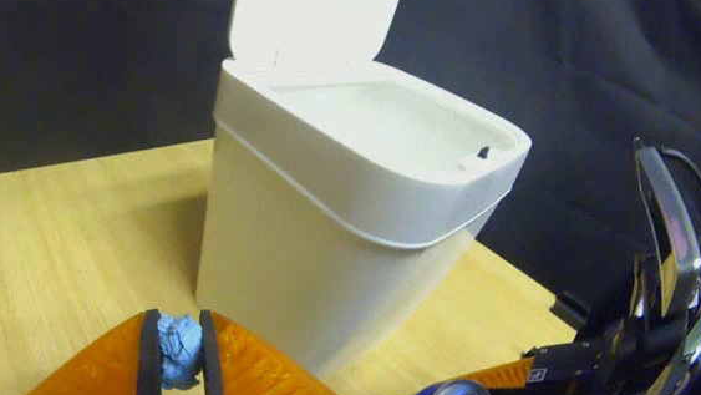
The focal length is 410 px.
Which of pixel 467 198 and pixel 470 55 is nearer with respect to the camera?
pixel 467 198

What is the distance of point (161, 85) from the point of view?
0.497m

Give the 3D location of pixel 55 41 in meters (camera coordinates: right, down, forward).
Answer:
(-0.331, -0.210, 0.335)

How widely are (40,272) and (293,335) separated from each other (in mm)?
310

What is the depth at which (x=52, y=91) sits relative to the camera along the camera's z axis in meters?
0.378

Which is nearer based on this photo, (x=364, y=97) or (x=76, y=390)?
(x=76, y=390)

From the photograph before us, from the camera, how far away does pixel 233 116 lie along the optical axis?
0.859ft

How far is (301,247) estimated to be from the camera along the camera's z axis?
0.249 metres

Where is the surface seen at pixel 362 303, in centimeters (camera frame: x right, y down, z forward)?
(1.3, 7.7, 25.6)

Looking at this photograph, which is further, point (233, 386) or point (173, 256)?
point (173, 256)

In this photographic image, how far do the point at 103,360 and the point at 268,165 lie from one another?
17.4 centimetres

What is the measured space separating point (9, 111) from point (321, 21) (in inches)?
15.89

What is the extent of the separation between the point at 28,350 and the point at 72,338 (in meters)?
0.051

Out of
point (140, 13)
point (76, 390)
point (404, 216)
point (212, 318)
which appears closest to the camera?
point (76, 390)

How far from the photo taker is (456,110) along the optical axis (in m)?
0.349

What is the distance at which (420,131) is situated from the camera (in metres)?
0.383

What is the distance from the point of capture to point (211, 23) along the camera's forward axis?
47.4 cm

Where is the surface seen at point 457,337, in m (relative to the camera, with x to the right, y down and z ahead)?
(0.168, 0.214, 0.518)

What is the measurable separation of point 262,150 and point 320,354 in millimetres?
192

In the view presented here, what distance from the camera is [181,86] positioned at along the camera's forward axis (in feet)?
1.702

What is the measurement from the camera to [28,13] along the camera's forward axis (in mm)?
282

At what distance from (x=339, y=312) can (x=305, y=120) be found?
14.5cm

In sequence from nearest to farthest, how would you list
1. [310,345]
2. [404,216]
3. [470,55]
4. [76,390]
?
[76,390] < [404,216] < [310,345] < [470,55]
